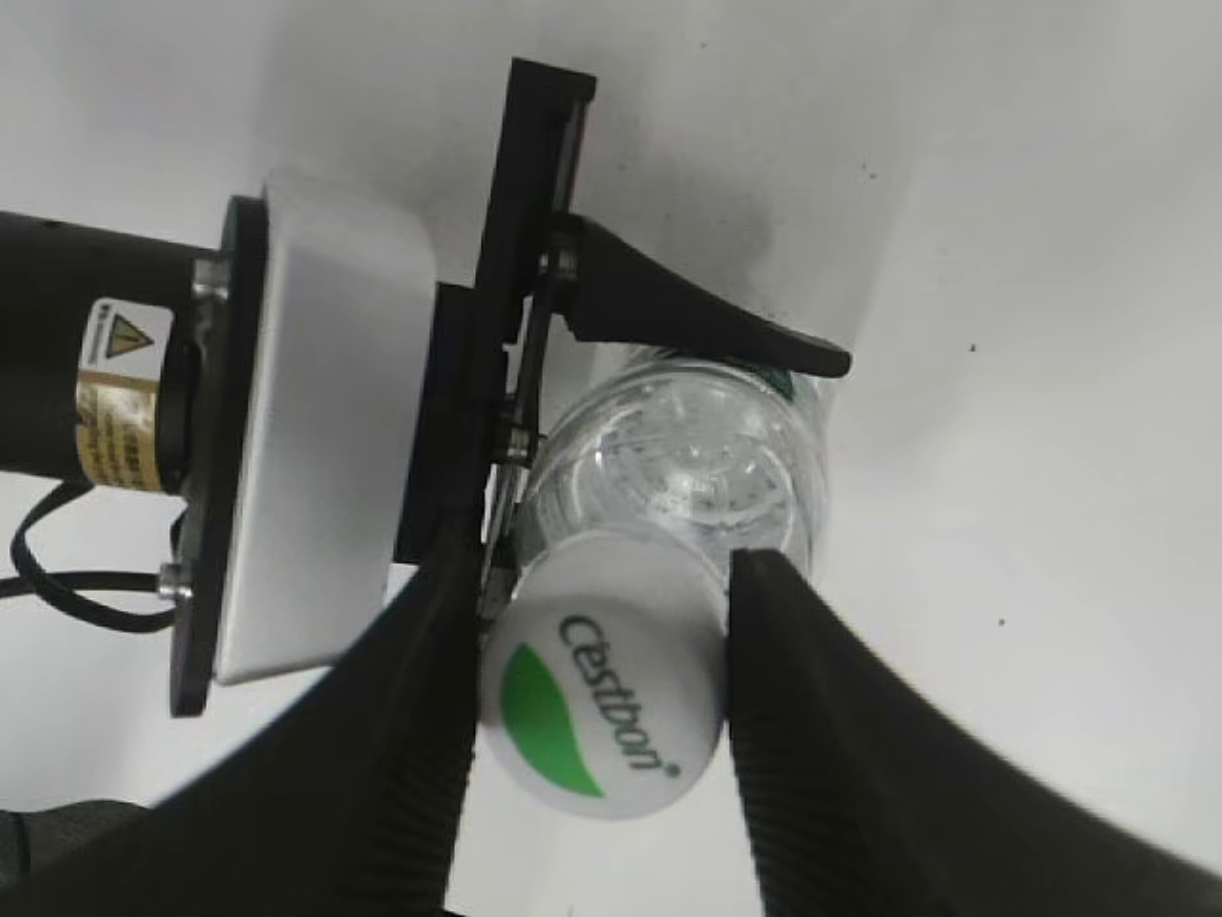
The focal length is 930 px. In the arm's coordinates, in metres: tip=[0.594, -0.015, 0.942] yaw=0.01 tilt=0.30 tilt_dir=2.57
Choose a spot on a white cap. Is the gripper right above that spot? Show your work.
White cap: pixel (604, 654)
Where the gripper would land: (607, 618)
Offset right in the picture ≈ 0.003 m
Offset up in the picture ≈ 0.002 m
Picture right, in the arm's axes = (cos(yaw), sin(yaw)) = (cos(0.01), sin(0.01)) = (1.000, 0.010)
Picture up, in the arm's axes = (-sin(yaw), cos(yaw)) = (-0.010, 1.000)
Move = offset right * picture right + offset up * picture up = 0.003 * (1.000, 0.010) + 0.002 * (-0.010, 1.000) = (0.003, 0.002) m
Goal = tip + move = (0.594, -0.015) + (0.003, 0.002) = (0.597, -0.013) m
Distance to move = sqrt(0.003^2 + 0.002^2) = 0.004 m
Lined up (within 0.02 m)? 0.004 < 0.02, so yes
